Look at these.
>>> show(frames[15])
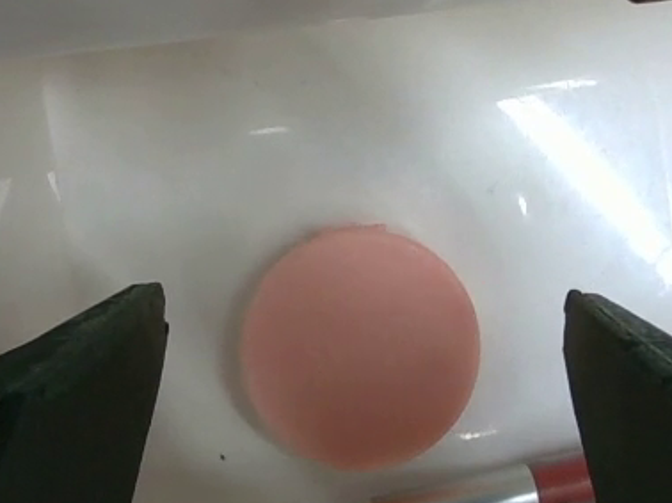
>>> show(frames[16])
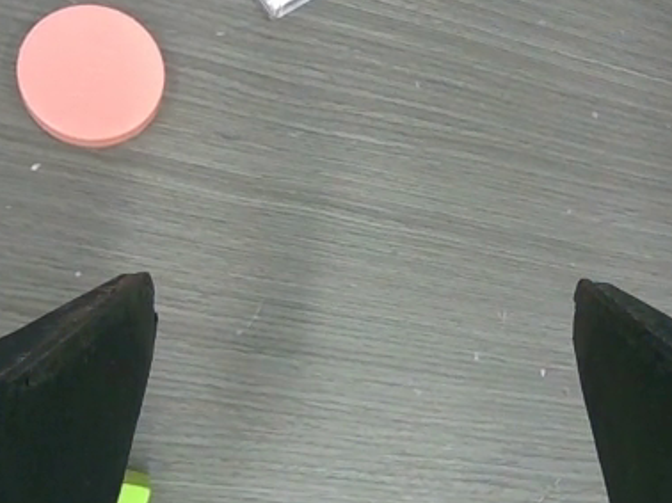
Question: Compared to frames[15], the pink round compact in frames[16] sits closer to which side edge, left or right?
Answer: left

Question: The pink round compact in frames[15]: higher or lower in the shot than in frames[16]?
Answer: lower

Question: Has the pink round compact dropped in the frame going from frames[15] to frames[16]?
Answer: no

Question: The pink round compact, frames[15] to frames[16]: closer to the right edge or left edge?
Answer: left edge

